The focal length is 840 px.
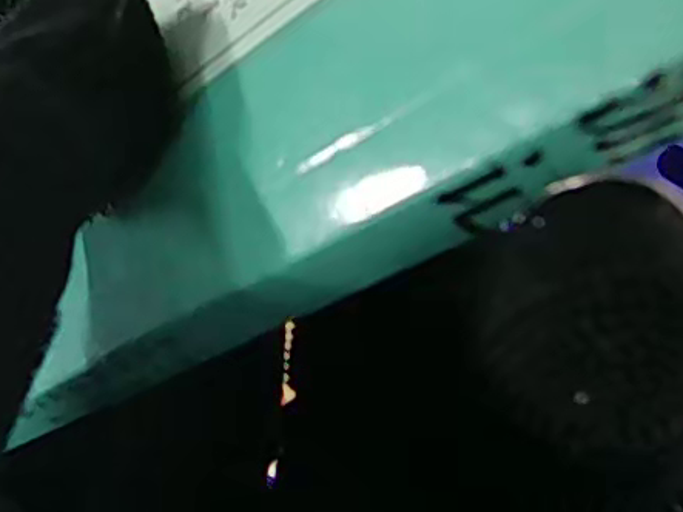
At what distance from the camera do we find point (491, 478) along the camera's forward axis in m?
0.099

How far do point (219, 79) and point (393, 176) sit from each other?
0.034 m

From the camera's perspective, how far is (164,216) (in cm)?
10.1

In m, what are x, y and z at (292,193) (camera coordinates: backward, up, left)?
(-0.090, 0.007, 0.006)

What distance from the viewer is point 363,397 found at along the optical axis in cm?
10.7

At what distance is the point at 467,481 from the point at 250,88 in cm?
5.1

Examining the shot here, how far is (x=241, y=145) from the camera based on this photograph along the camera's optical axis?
9.8cm

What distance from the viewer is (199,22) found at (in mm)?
115

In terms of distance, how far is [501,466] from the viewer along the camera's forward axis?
9.8cm

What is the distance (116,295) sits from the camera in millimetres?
103

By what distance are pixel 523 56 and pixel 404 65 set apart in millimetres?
13

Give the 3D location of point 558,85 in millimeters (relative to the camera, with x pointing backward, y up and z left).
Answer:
(-76, 15, -18)

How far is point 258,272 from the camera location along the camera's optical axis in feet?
0.292

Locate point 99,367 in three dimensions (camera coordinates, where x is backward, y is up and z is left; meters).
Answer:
(-0.101, -0.014, 0.030)

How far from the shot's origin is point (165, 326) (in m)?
0.096
